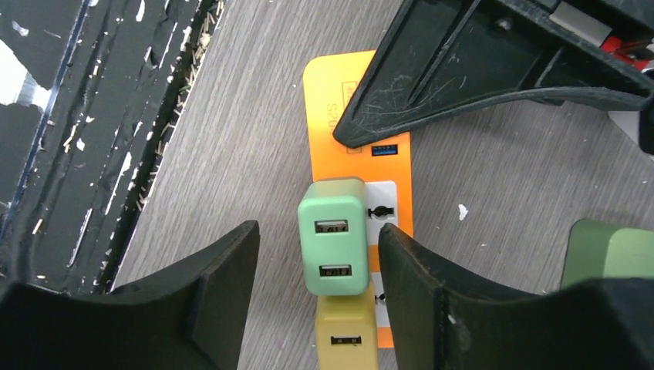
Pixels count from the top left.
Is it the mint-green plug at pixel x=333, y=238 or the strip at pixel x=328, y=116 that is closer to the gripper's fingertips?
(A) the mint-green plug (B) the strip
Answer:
A
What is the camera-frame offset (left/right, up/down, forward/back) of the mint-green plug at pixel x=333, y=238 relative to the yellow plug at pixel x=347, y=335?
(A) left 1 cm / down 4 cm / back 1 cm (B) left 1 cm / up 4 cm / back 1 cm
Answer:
B
